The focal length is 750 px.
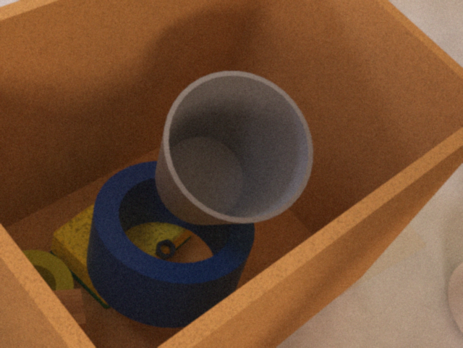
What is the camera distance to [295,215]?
0.637 m

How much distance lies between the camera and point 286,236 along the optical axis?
622mm

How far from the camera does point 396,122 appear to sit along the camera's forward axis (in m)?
0.511

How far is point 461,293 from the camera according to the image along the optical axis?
2.014ft

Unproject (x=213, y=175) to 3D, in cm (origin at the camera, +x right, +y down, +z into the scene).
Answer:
(-1.2, 0.1, 50.8)

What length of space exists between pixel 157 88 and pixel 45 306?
0.924 feet

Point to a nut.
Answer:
(167,244)

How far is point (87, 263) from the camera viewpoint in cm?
50.9

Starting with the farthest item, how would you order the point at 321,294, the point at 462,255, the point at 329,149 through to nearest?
the point at 462,255 → the point at 329,149 → the point at 321,294

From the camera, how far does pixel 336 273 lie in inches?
18.62

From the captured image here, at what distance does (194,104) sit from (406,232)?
0.291 m

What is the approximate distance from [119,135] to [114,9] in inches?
5.79

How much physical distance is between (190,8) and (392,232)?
207mm

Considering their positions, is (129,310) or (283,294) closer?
(283,294)

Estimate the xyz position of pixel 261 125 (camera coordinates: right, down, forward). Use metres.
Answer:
(0.019, -0.031, 0.476)

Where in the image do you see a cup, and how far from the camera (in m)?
(233,151), 0.514 m

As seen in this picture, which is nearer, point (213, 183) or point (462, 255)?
point (213, 183)

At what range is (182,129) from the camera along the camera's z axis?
48.5cm

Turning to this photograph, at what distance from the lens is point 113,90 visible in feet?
1.682
